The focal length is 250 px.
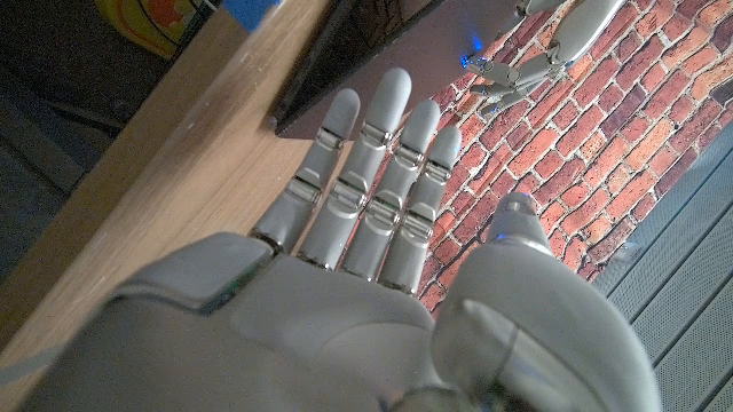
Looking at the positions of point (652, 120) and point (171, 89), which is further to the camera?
point (652, 120)

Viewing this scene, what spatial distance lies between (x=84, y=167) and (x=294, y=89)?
58.7 cm

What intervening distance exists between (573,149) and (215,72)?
3.522 feet

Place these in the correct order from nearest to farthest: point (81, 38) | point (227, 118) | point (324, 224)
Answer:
point (324, 224), point (227, 118), point (81, 38)

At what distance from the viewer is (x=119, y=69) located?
2.559ft

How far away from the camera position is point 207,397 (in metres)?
0.05

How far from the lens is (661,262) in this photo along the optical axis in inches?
57.15

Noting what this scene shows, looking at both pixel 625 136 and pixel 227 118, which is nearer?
pixel 227 118

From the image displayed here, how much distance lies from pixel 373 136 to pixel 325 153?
0.02m

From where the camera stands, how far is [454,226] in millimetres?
874

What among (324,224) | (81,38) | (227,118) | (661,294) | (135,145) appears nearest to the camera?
(324,224)

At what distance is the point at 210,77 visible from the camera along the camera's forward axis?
0.13 metres

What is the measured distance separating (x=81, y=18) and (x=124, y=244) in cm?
93.2

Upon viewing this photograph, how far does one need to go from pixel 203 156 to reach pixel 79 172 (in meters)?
0.57

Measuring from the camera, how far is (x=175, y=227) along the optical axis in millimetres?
180

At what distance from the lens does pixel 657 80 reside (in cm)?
85.6

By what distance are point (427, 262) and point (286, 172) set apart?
2.335 ft

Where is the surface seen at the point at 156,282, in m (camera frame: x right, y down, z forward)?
(-0.049, 0.014, 0.058)

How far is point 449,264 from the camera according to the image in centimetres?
88.8

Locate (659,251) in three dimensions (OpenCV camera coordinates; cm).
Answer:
(164.8, 19.2, 145.8)

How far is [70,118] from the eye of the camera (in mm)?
713

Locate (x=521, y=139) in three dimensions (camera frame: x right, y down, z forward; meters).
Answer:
(0.513, -0.239, 0.869)

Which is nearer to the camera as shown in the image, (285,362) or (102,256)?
(285,362)
